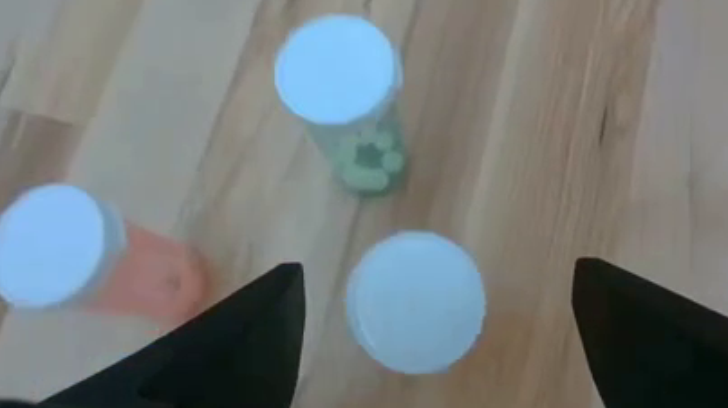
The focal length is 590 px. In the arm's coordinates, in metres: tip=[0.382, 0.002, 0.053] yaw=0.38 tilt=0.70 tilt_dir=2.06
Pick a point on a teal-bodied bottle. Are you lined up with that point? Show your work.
Teal-bodied bottle: at (338, 89)
Where the gripper would land if it went straight down: (434, 287)
Gap right in the picture: about -0.019 m
Gap up in the picture: about 0.042 m
Picture right, in the arm's axes = (cos(yaw), sin(yaw)) = (cos(0.38), sin(0.38)) = (0.929, 0.371)
Picture up, in the arm's axes = (-sin(yaw), cos(yaw)) = (-0.371, 0.929)
Move = gap right * picture right + gap up * picture up = -0.019 * (0.929, 0.371) + 0.042 * (-0.371, 0.929) = (-0.033, 0.032) m
Goal = tip + move = (0.382, 0.002) + (-0.033, 0.032) = (0.349, 0.034) m
Distance to move = sqrt((-0.033)^2 + 0.032^2) = 0.046 m
Lined up (within 0.02 m)? 0.046 >= 0.02, so no
